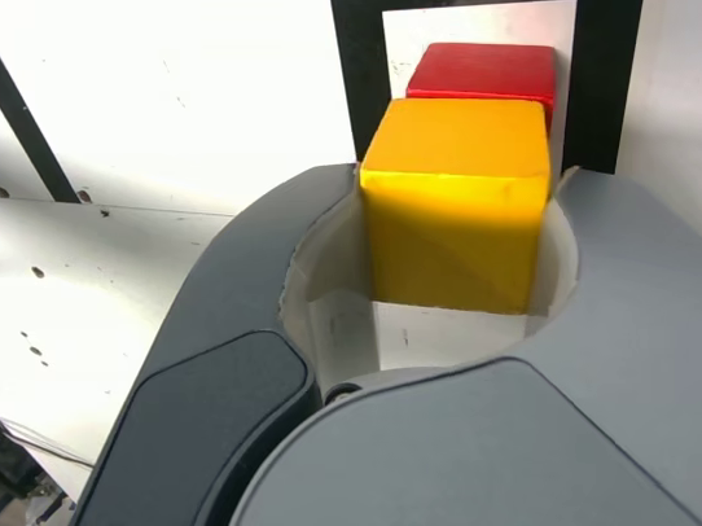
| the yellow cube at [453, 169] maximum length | 5.2 cm |
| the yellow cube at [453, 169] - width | 3.6 cm |
